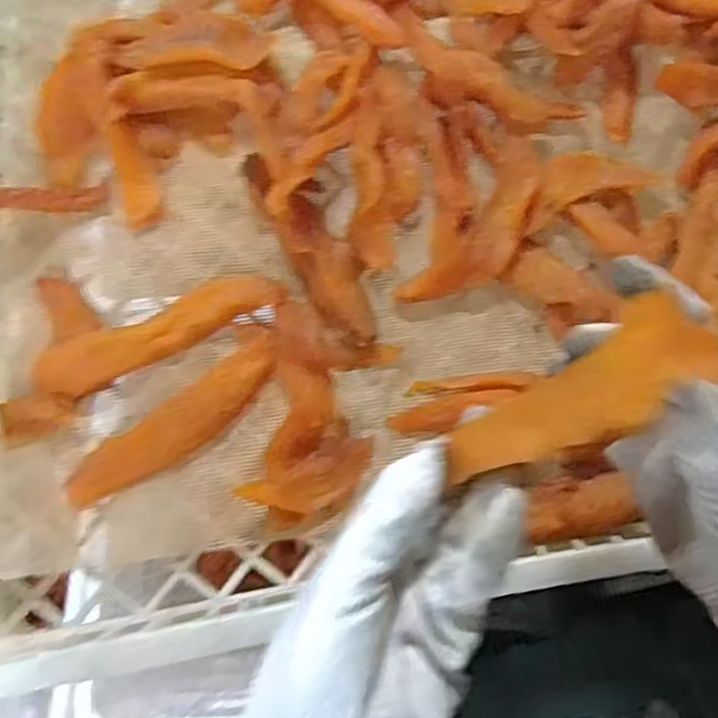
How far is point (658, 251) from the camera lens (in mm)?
434

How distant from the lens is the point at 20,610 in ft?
1.500

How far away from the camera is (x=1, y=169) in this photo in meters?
0.494

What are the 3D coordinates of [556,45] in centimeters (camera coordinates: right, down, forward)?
(13.1, -20.8, 43.9)

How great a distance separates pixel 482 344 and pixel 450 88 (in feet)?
0.559

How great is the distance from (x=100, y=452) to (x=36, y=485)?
0.034 meters

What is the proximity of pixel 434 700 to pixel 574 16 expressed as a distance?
1.291 feet

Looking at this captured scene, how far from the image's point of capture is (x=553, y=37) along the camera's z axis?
0.438 meters

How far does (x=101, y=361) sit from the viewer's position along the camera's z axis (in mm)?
454

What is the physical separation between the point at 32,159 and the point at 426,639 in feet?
1.271

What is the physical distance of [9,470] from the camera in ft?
1.504

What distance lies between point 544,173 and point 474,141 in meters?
0.053

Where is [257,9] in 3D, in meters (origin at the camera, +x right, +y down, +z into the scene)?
(-0.067, -0.244, 0.494)

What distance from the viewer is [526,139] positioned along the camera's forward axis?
1.469 feet

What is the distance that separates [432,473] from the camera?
0.992 feet

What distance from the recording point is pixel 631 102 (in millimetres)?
451

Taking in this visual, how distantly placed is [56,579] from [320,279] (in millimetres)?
218

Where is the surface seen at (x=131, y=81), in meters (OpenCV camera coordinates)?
(-0.136, -0.174, 0.461)
